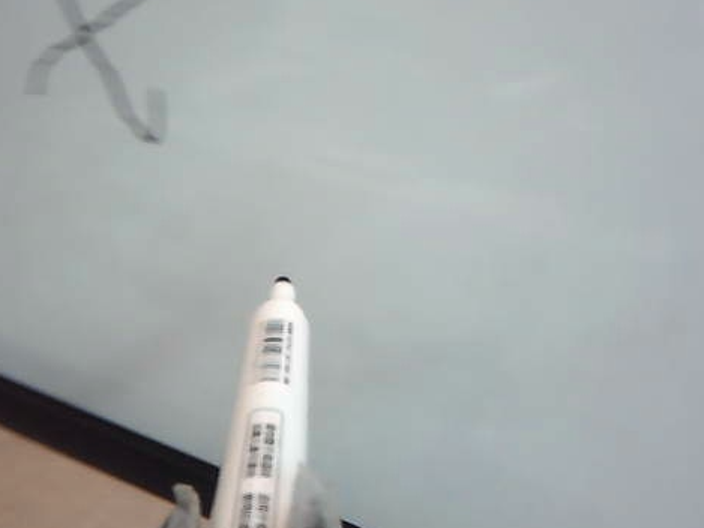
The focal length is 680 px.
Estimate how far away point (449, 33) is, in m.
0.285
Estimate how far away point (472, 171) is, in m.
0.299
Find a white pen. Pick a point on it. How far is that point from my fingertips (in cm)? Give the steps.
Where the fingertips would meet: at (247, 514), depth ≈ 9.6 cm
White pen: at (240, 494), depth ≈ 9.9 cm
Forward = object depth - fingertip depth = 9.9 - 9.6 = 0.3 cm
Right of the fingertips ≈ -0.1 cm
Down from the fingertips ≈ -0.2 cm
Distance = sqrt(forward^2 + right^2 + down^2) = sqrt(0.3^2 + (-0.1)^2 + (-0.2)^2) = 0.4 cm
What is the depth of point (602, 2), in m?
0.260
